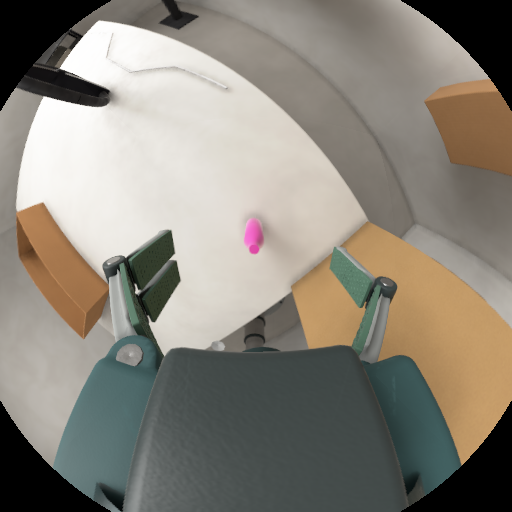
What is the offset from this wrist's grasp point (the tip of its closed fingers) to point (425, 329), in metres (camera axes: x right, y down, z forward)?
(0.316, 0.135, 0.024)

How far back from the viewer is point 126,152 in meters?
0.422

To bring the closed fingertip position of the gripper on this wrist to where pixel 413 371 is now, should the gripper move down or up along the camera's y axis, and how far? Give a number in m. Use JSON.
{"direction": "down", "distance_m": 0.033}

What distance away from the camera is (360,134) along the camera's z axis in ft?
3.221

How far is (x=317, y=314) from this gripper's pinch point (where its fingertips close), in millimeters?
369

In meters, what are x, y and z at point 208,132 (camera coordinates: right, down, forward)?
(-0.141, -0.366, 0.423)

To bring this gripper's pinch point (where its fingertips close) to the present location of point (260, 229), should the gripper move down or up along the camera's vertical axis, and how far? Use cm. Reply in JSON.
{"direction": "up", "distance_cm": 6.9}

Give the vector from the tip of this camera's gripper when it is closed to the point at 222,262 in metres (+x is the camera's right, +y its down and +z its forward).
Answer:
(-0.114, 0.021, 0.431)

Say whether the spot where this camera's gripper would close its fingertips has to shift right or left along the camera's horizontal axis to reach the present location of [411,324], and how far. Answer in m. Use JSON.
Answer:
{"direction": "right", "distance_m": 0.305}

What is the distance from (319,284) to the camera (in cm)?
53.7

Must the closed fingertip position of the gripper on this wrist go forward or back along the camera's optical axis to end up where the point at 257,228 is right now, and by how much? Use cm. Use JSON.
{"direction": "forward", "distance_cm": 26.1}

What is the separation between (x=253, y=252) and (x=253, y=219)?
6.81 inches

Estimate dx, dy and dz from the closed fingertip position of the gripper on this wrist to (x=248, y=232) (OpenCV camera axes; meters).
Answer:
(-0.016, -0.057, 0.238)

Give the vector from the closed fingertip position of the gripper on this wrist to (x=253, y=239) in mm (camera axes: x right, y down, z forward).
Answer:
(-4, -38, 216)

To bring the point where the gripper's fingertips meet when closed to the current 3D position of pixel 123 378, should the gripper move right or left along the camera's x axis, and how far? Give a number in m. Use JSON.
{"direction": "left", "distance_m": 0.034}

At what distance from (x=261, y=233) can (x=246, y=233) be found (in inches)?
1.41

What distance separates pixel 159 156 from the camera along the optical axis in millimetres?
443

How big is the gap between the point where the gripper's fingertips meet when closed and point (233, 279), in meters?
0.475

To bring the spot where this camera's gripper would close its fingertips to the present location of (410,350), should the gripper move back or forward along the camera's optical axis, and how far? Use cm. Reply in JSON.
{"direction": "forward", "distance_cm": 2.5}
